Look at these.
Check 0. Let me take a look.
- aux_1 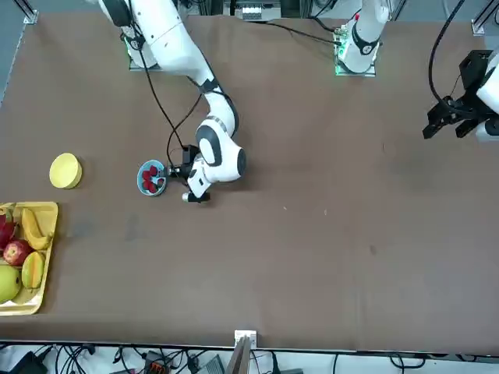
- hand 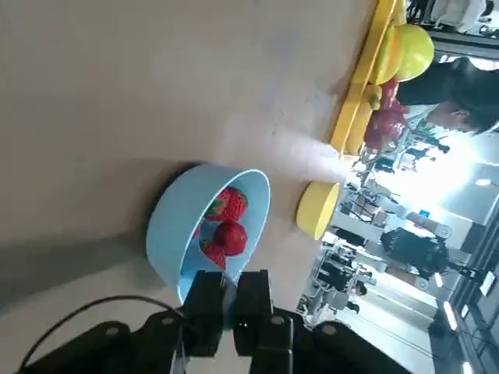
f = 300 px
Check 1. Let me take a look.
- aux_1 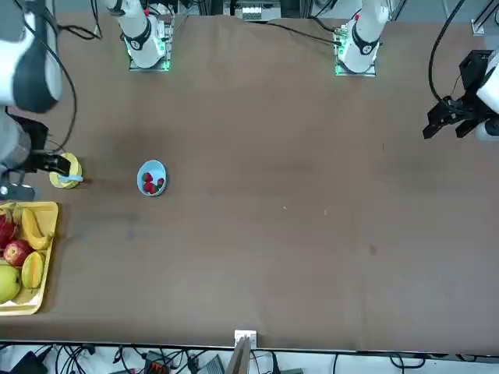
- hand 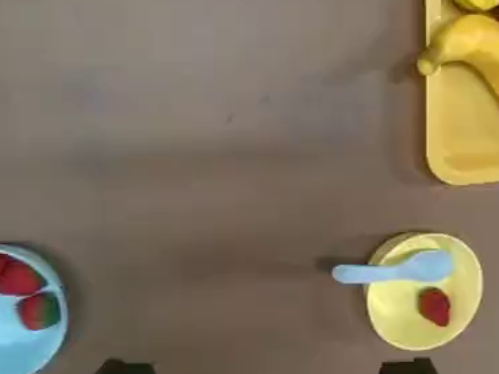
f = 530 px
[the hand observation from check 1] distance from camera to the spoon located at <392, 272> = 47.5 centimeters.
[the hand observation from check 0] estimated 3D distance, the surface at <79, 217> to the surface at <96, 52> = 8.8 centimeters.
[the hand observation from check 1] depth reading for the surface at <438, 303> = 50.6 centimeters.
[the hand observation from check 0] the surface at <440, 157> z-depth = 588.1 centimeters.
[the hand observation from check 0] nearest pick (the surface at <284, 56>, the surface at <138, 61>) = The surface at <138, 61>.
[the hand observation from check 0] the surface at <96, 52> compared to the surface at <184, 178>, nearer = The surface at <96, 52>.
